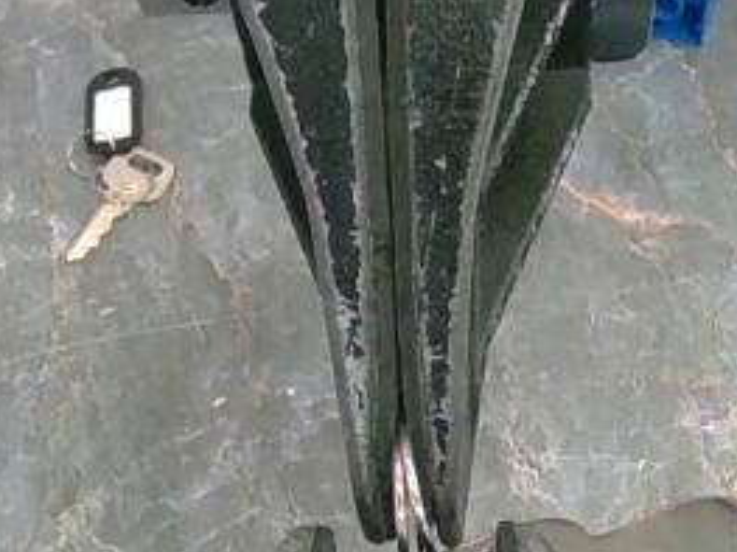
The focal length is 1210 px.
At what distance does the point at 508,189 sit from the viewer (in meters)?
0.17

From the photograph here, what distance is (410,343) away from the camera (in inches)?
5.39

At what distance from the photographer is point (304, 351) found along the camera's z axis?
16.14 inches

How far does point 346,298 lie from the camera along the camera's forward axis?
0.446 ft

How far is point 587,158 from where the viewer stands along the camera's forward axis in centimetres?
44.5

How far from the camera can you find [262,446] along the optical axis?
390 mm

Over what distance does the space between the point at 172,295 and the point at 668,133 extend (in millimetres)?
189

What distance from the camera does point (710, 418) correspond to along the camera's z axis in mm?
378

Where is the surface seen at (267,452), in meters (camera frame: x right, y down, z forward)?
(-0.032, 0.057, 0.389)

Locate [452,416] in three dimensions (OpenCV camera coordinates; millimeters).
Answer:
(10, 16, 138)

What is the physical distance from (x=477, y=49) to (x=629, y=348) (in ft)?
0.92

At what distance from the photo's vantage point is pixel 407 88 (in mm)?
132

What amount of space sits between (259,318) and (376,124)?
0.29 meters

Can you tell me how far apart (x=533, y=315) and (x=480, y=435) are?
0.160 ft

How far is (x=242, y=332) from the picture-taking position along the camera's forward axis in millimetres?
417

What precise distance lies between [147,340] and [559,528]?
15.7cm

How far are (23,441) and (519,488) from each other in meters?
0.16

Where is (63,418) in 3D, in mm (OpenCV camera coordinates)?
(-101, 48, 406)
